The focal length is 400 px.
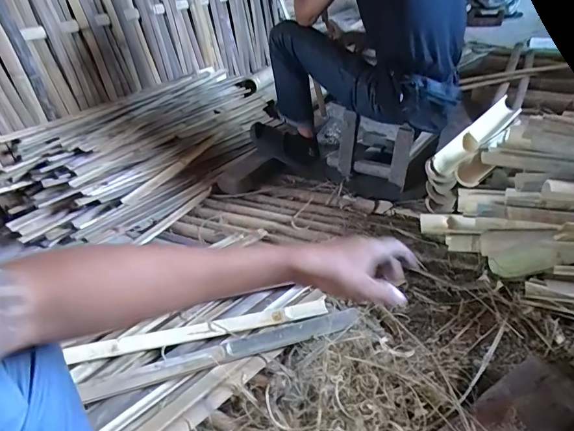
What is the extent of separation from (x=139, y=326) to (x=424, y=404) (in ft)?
2.172

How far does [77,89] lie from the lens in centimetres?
159.9

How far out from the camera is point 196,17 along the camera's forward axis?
2470 millimetres

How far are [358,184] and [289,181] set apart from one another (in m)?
0.279

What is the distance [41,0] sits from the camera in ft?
4.099

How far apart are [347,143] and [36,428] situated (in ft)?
4.339

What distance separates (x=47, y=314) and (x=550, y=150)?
46.20 inches

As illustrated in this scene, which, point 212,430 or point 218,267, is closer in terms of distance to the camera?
point 218,267

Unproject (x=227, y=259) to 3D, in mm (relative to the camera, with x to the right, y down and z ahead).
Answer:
(-60, 44, 407)

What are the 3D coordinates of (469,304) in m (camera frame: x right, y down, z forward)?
(0.460, 0.224, 1.010)

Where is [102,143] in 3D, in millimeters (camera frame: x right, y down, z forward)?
(-684, -269, 1491)

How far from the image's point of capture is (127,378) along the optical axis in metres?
0.856

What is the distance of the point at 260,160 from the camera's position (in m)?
1.637

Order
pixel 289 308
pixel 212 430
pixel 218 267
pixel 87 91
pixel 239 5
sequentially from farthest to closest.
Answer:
1. pixel 239 5
2. pixel 87 91
3. pixel 289 308
4. pixel 212 430
5. pixel 218 267

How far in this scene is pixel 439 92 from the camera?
4.128 feet

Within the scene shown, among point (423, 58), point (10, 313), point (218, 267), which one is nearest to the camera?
point (10, 313)

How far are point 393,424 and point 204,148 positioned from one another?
4.237 feet

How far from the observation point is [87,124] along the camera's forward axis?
150.4cm

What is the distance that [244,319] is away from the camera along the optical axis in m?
0.977

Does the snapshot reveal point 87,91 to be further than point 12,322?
Yes

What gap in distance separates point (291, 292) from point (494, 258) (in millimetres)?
560

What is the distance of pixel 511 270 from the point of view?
41.82 inches

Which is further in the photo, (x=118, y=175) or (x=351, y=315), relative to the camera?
(x=118, y=175)
